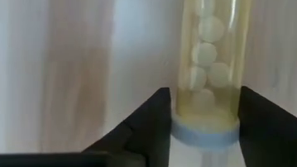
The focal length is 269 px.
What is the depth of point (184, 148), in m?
0.116
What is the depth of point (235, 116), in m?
0.096
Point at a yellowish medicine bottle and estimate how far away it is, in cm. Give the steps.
Location: (214, 44)
Opposite edges: (180, 49), (244, 55)
Apparent size = √((244 − 180)² + (55 − 49)²) = 64 px
True size ≈ 2.3 cm
Depth = focal length × true size ÷ apparent size = 269 × 2.3 ÷ 64 = 9.7 cm
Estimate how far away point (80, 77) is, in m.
0.111
